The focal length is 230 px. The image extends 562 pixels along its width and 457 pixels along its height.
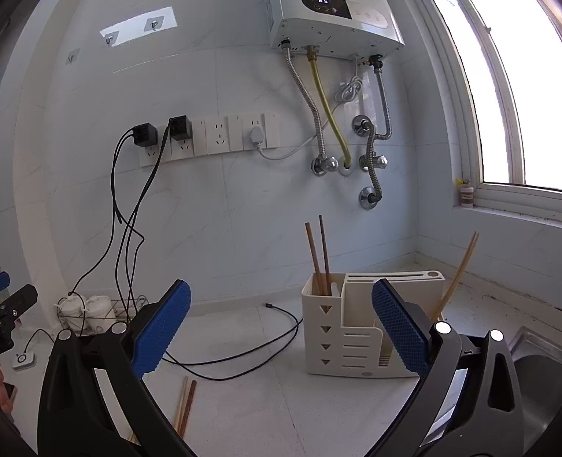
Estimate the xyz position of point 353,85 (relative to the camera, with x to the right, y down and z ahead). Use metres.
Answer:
(0.194, -0.375, 0.488)

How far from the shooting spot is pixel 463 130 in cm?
45.4

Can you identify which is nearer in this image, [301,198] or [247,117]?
[247,117]

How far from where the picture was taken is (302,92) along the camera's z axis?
46.4cm

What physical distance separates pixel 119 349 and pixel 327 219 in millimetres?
566

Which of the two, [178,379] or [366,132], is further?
[366,132]

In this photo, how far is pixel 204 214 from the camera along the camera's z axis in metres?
0.515

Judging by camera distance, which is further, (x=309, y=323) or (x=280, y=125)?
(x=280, y=125)

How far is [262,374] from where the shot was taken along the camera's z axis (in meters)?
0.340

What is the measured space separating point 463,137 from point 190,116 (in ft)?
2.489

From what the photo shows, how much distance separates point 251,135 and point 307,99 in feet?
0.537

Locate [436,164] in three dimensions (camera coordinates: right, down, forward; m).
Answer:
(0.471, -0.189, 0.545)

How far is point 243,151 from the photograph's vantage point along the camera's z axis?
1.656ft

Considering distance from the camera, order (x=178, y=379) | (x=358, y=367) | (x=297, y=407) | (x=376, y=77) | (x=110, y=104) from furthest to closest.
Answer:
(x=376, y=77)
(x=110, y=104)
(x=178, y=379)
(x=358, y=367)
(x=297, y=407)

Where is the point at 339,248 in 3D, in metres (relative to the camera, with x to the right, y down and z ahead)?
(0.164, 0.057, 0.614)

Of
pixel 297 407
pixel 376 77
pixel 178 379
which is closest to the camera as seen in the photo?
pixel 297 407

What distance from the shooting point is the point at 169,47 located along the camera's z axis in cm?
39.7

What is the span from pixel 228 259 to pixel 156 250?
186 mm

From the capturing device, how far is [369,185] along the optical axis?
0.597 metres

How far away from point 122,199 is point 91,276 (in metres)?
0.264

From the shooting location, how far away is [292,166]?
53.8 cm

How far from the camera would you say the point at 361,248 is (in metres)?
0.631

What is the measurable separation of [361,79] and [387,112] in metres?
0.138
